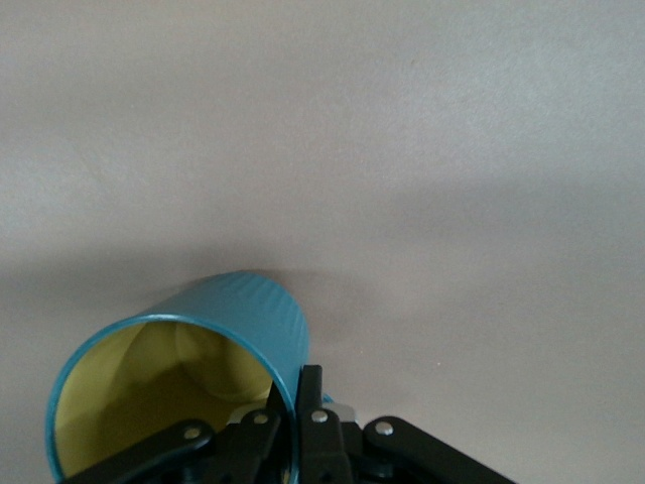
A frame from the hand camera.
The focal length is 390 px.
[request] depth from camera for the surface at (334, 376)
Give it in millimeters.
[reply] 218 mm
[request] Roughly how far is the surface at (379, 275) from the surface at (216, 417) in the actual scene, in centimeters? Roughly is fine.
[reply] 11 cm
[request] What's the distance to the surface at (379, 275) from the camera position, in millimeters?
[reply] 215 mm
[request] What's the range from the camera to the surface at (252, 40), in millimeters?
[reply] 192 mm
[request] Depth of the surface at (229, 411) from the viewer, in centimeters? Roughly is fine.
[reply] 20 cm
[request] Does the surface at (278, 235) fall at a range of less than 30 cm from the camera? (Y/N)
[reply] Y
